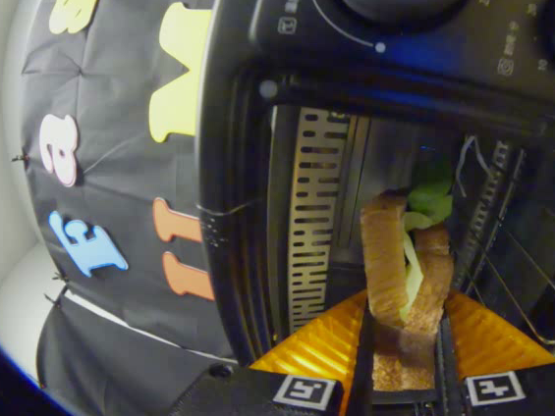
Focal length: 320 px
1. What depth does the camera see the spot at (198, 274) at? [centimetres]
78.2 cm
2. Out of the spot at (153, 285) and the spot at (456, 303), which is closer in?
the spot at (456, 303)
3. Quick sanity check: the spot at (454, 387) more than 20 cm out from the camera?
no
